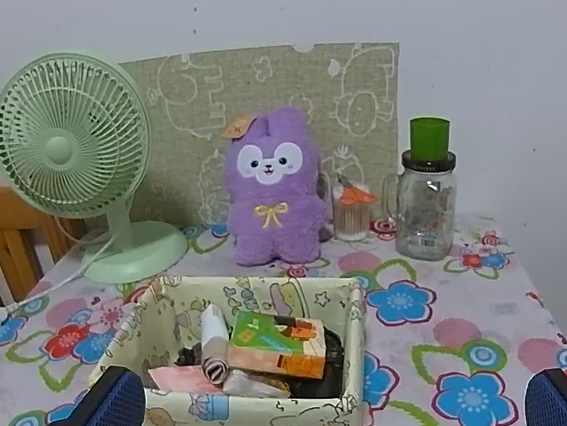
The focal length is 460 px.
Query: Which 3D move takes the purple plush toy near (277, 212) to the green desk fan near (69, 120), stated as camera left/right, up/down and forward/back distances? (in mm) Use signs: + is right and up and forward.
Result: [-231, 101, -152]
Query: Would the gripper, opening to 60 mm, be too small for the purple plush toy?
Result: Yes.
